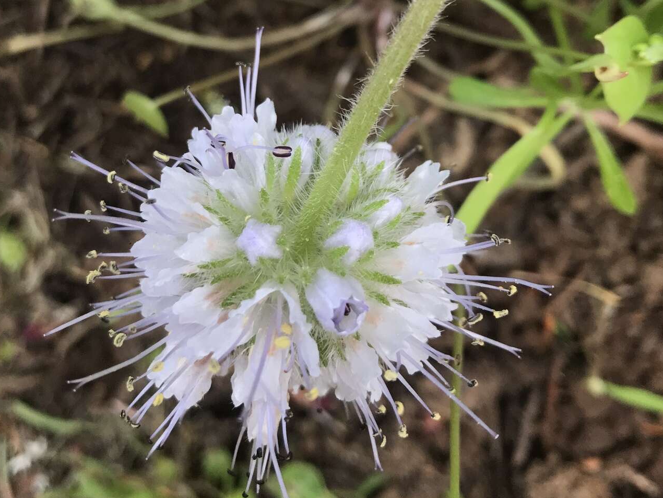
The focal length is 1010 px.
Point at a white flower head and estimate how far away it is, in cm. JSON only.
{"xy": [285, 289], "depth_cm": 7.7}
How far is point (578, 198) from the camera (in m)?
0.125
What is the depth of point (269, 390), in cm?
7.9
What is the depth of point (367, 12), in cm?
12.9
